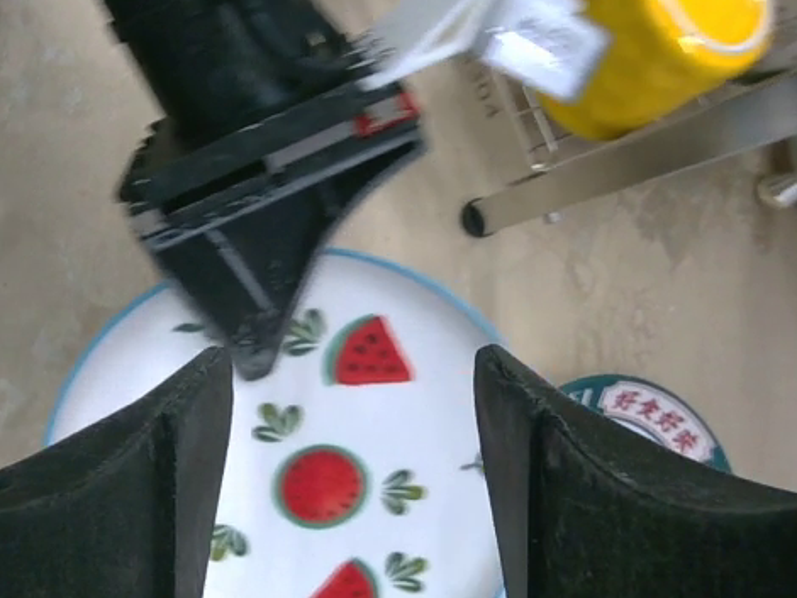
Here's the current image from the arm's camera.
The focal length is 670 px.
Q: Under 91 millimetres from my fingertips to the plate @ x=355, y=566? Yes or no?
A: no
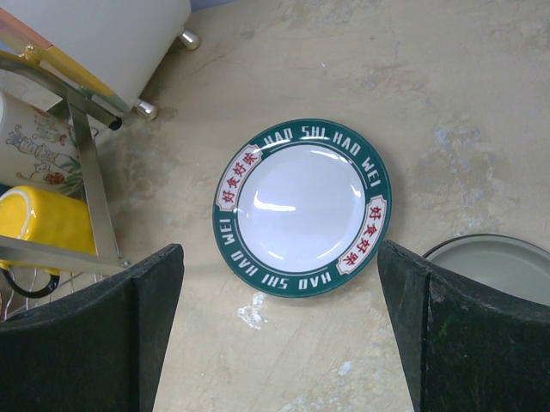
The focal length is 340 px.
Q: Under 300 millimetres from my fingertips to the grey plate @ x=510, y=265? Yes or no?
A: yes
